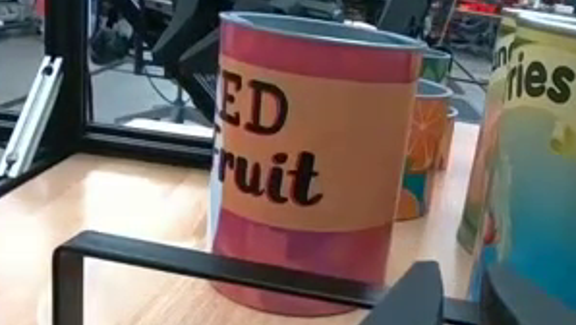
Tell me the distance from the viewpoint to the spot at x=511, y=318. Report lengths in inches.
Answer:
Approximately 3.2 in.
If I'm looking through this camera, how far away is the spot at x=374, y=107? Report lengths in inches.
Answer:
7.1 in from the camera.
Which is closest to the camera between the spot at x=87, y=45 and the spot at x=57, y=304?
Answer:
Closer: the spot at x=57, y=304
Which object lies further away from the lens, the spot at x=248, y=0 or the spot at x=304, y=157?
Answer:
The spot at x=248, y=0 is the more distant one.
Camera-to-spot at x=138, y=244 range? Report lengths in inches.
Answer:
Looks like 6.1 in.
